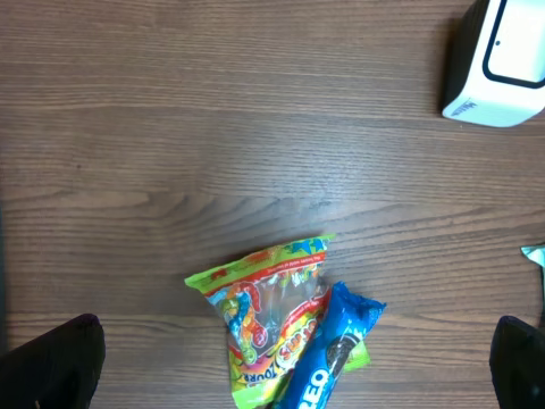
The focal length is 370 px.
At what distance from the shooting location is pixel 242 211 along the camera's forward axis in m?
0.39

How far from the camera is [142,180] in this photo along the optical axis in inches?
15.07

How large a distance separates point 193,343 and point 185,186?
16.0cm

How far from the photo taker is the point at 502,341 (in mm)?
81

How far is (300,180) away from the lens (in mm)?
391

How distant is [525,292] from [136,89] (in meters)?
0.48

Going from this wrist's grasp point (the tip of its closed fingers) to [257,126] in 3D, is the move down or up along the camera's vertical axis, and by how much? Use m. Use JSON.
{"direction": "up", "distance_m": 0.116}

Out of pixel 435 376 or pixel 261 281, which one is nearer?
pixel 261 281

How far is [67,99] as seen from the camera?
0.38 metres

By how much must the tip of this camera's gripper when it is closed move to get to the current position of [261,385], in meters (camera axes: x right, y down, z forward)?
(-0.014, 0.140, 0.258)

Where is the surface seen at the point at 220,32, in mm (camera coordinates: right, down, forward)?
(-54, -182, 392)

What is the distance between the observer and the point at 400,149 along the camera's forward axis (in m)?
0.40

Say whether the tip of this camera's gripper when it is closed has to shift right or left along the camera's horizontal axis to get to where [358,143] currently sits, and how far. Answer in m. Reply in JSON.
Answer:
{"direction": "right", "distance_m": 0.089}

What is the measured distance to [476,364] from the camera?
394mm

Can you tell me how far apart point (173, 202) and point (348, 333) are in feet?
0.70

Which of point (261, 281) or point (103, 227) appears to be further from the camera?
point (103, 227)

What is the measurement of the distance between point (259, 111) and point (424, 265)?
243mm

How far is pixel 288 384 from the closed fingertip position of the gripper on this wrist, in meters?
0.29

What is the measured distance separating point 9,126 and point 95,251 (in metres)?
0.15

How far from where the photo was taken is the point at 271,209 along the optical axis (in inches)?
15.30

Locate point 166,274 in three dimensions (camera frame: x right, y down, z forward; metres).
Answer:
(-0.107, 0.071, 0.381)

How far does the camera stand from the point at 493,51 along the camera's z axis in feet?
1.09

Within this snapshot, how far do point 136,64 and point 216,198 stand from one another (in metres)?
0.16

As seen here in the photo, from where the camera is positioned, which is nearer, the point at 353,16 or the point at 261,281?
the point at 261,281

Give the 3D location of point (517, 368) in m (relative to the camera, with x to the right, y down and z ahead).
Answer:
(0.052, 0.035, 0.075)
